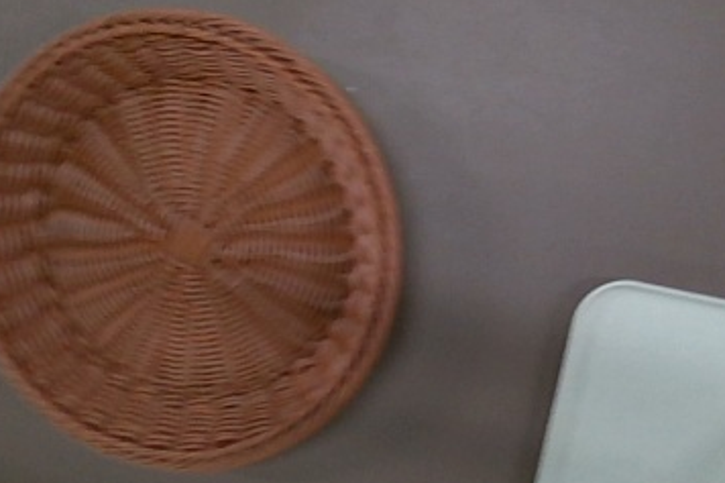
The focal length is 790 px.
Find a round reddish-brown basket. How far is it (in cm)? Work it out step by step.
Position in the image: (180, 229)
Opposite edges: (178, 11), (178, 467)
Apparent span = 467 − 11 = 456 px
True span ≈ 28.8 cm
Depth = focal length × true span / apparent span = 790 × 28.8 / 456 = 49.9 cm
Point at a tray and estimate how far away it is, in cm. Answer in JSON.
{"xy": [683, 388], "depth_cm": 54.0}
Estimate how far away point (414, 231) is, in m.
0.54
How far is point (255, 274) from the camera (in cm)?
53.6
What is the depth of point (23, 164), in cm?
52.0
